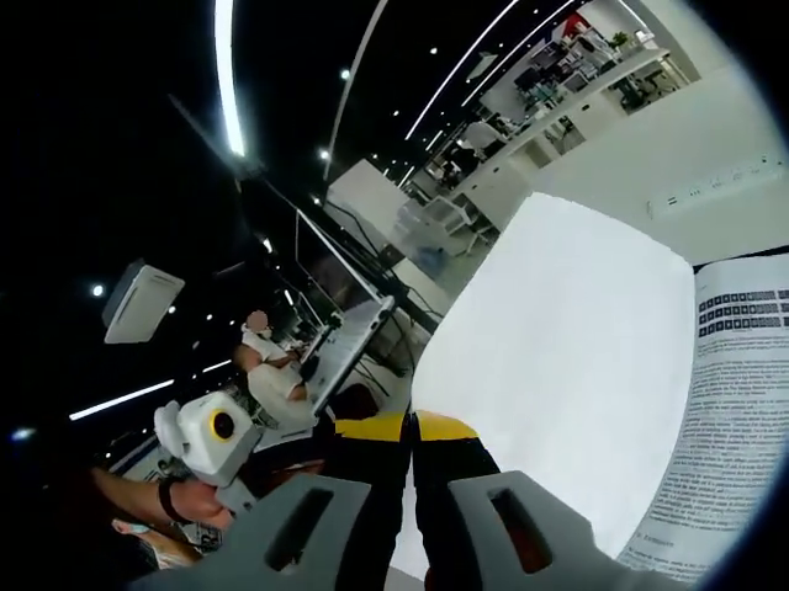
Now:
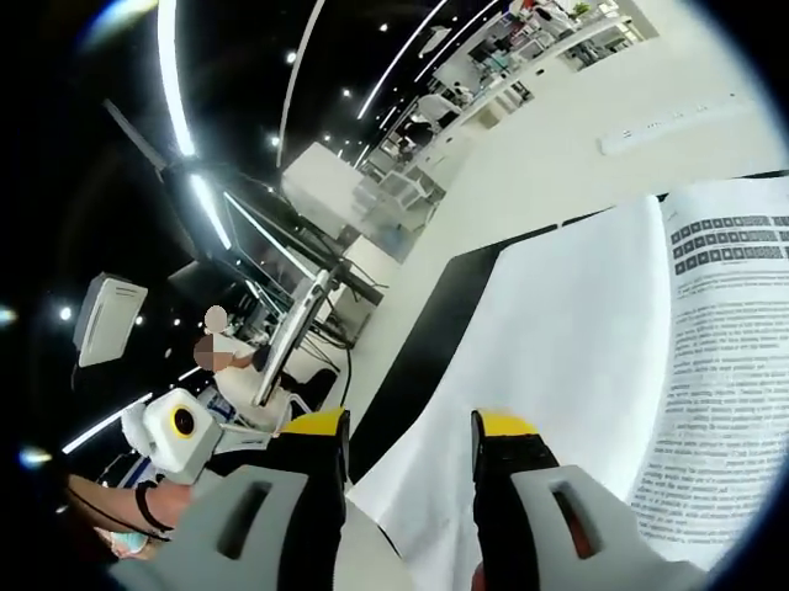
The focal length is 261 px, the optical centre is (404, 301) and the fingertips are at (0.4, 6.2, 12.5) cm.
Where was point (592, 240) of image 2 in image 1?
[627, 296]
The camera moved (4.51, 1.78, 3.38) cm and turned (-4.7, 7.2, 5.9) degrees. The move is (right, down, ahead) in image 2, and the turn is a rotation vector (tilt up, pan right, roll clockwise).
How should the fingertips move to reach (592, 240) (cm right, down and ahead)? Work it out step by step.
In image 1: (627, 296)
Lens distortion: too large to triangulate
Depth ≈ 17.6 cm
Right of the camera ≈ 16.1 cm
Down from the camera ≈ -5.2 cm
From the fingertips = (right, down, depth) − fingertips = (16.1, -5.2, 17.6) − (0.4, 6.2, 12.5) = (15.7, -11.4, 5.1) cm
Is that point where the fingertips would close? no
